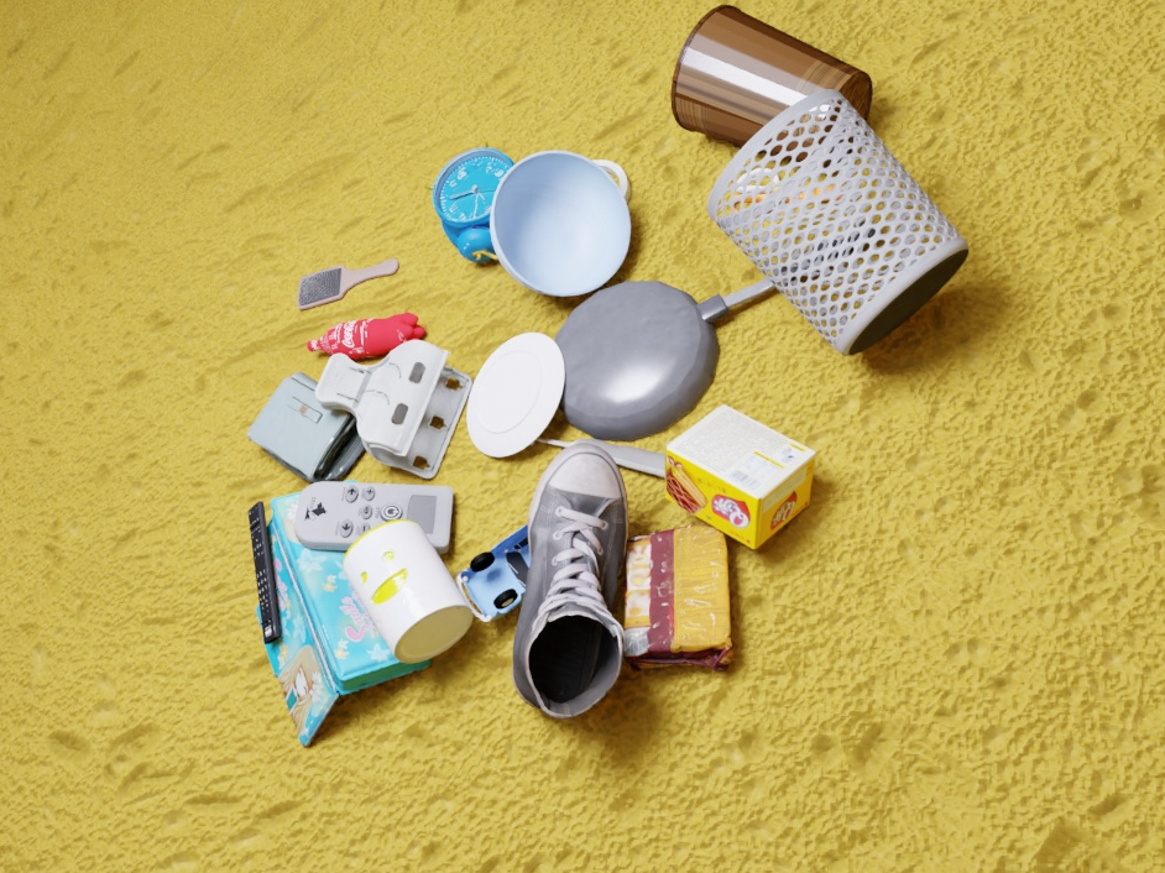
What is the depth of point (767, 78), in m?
1.093
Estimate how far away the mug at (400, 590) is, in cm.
103.5
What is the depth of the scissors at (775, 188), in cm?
116.3
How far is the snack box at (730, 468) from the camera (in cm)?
99.4
